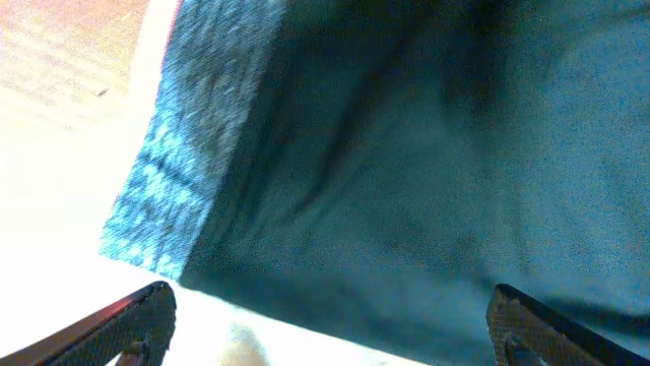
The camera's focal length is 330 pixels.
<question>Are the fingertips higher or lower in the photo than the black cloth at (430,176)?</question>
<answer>lower</answer>
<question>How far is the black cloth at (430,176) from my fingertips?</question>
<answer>8.8 cm</answer>
